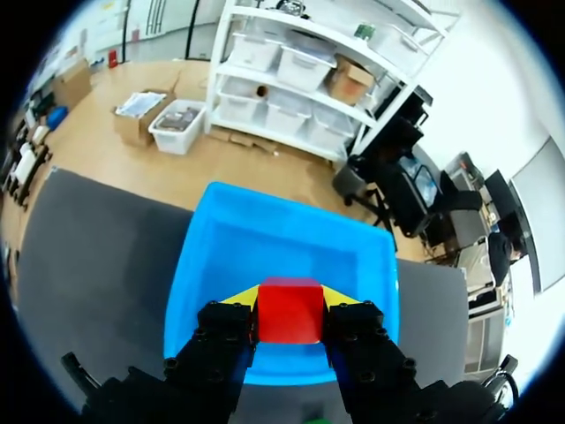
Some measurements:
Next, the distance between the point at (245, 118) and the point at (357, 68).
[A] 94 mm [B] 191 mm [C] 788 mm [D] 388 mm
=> C
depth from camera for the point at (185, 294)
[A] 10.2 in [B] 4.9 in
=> B
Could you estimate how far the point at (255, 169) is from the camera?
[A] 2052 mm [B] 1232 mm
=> B
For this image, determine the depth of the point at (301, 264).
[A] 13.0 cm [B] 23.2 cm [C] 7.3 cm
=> B
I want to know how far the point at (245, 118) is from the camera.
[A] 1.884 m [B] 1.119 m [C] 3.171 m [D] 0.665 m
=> B
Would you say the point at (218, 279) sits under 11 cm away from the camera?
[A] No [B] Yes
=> A
